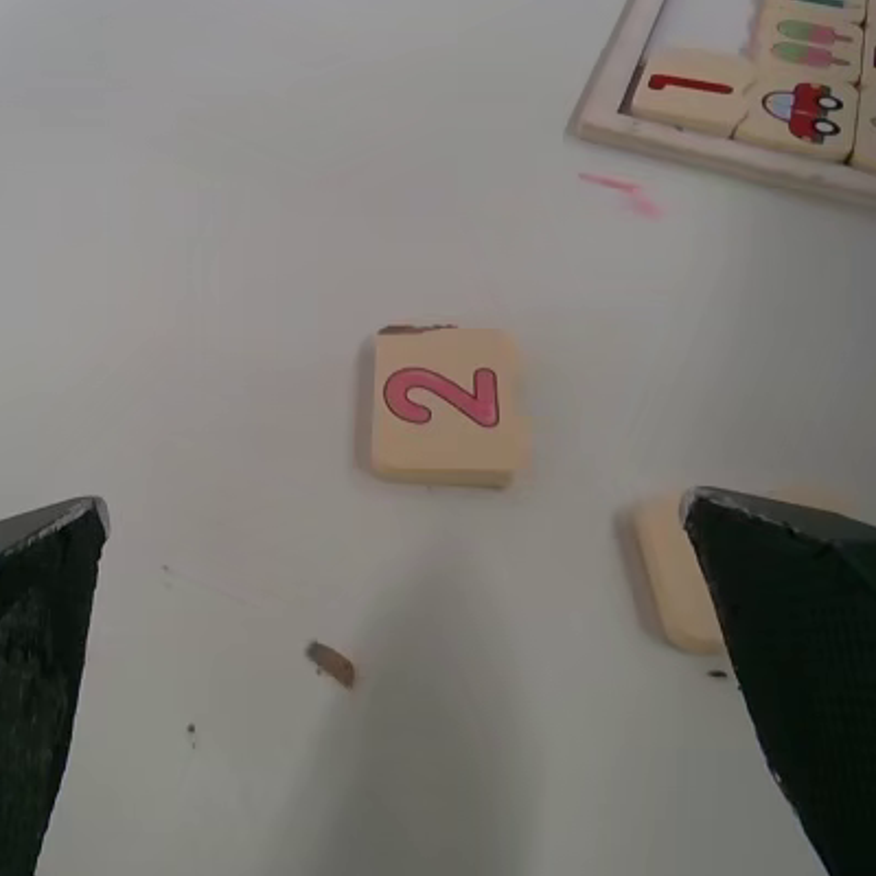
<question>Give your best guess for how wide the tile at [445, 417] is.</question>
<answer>2.6 cm, roughly.</answer>
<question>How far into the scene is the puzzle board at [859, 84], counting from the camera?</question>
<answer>22.8 cm, roughly.</answer>
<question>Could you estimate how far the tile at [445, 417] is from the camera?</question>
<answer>It's roughly 15.7 cm from the lens.</answer>
